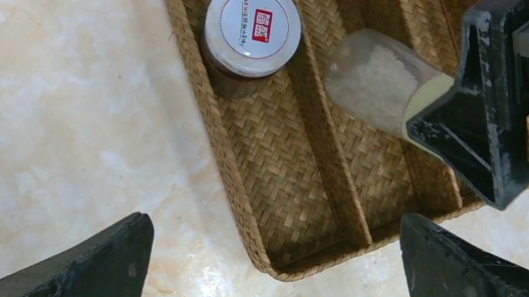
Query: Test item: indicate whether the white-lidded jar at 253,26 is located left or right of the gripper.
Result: Left.
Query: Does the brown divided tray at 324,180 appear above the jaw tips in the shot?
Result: Yes.
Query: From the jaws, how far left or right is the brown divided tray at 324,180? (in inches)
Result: 1.7 inches to the right.
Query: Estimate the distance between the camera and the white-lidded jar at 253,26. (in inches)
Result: Around 10.8 inches.
